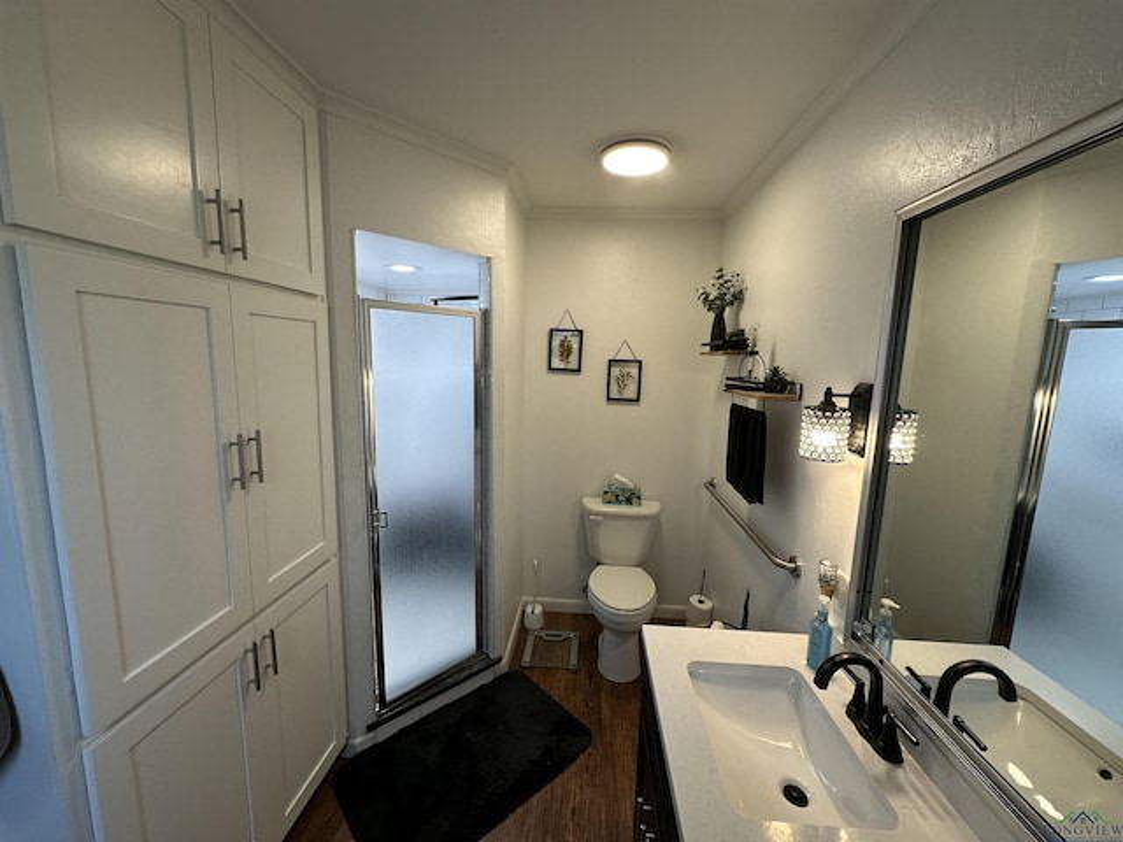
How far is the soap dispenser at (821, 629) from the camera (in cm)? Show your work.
Endpoints: (822, 596), (815, 671)
Real size ≈ 20.6 cm
Size in pixels = √((822 − 815)² + (671 − 596)²) = 75 px
Focal length ≈ 430 px
Distance = focal length × real size / size in pixels = 430 × 20.6 / 75 = 118.1 cm
